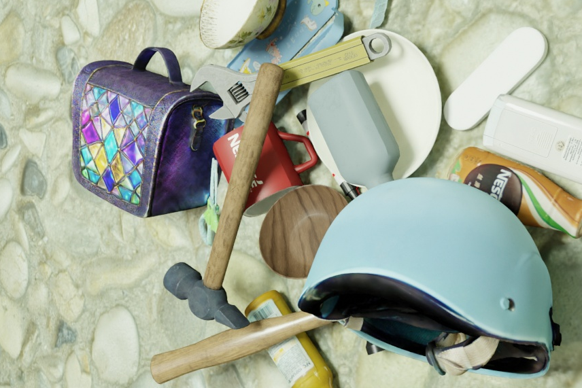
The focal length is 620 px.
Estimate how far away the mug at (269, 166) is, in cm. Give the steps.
Edges: (228, 181), (310, 139)
Physical size parallel to the image plane: about 11.7 cm
Apparent size = sqrt((310 - 228)^2 + (181 - 139)^2) = 92 px
Depth = focal length * physical size / apparent size = 620 * 11.7 / 92 = 78.8 cm
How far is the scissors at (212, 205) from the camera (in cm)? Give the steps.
Edges: (218, 163), (202, 239)
Physical size parallel to the image plane: about 10.7 cm
Apparent size = sqrt((218 - 202)^2 + (239 - 163)^2) = 78 px
Depth = focal length * physical size / apparent size = 620 * 10.7 / 78 = 85.1 cm
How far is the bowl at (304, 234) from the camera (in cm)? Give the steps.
Edges: (322, 185), (274, 272)
Physical size parallel to the image plane: about 11.8 cm
Apparent size = sqrt((322 - 274)^2 + (272 - 185)^2) = 99 px
Depth = focal length * physical size / apparent size = 620 * 11.8 / 99 = 73.9 cm
